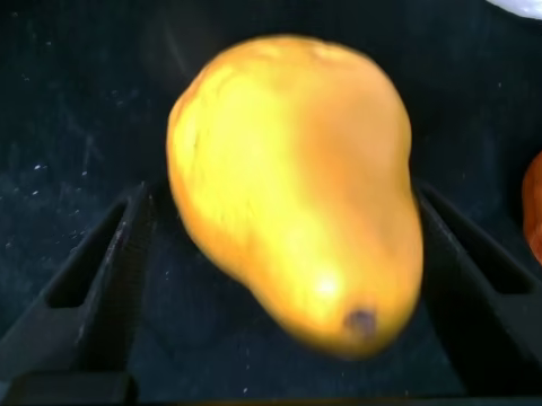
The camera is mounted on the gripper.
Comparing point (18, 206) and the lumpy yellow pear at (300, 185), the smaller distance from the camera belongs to the lumpy yellow pear at (300, 185).
